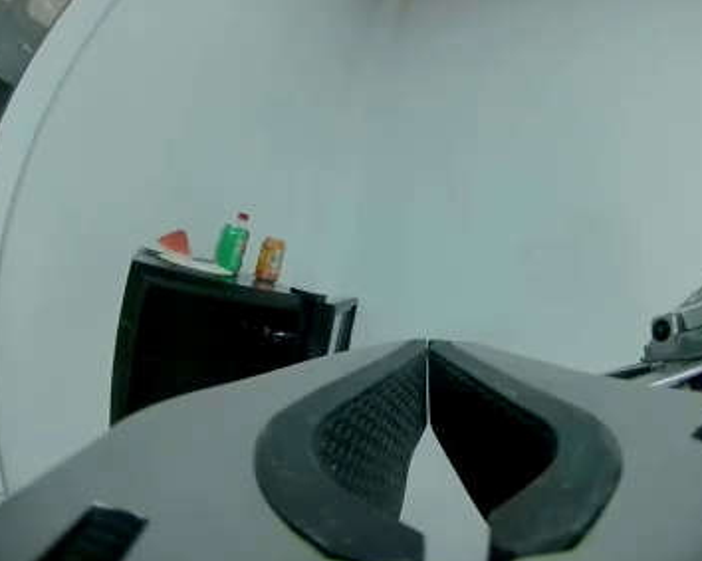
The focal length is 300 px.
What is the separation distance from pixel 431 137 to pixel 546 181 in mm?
438

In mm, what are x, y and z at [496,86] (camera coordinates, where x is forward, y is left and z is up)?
(811, -497, 673)

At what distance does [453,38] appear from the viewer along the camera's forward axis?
36.56 inches

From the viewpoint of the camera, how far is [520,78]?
2.494 ft

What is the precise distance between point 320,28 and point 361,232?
2.855ft

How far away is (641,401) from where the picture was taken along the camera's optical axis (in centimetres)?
5.4

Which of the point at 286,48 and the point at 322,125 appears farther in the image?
the point at 322,125

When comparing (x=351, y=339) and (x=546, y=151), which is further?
(x=351, y=339)

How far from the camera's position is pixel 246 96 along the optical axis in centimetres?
82.7

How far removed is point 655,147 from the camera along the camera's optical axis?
20.13 inches

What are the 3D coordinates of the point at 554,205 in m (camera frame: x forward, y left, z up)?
(0.698, -0.569, 0.192)

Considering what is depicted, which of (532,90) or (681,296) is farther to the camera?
(532,90)

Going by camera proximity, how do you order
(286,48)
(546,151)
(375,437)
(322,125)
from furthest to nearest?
(322,125)
(286,48)
(546,151)
(375,437)

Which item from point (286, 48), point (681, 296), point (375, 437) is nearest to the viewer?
point (375, 437)

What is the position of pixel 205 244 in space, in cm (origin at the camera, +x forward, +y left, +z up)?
(83.0, 40.9, 8.5)

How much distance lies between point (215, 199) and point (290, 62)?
571 mm

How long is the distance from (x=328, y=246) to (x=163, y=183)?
601 millimetres

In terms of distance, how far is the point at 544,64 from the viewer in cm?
70.8

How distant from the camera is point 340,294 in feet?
3.599

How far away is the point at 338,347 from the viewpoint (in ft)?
3.321

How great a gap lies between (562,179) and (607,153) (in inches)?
6.51

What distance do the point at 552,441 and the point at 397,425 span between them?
0.053m

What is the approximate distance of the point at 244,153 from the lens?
86.7cm
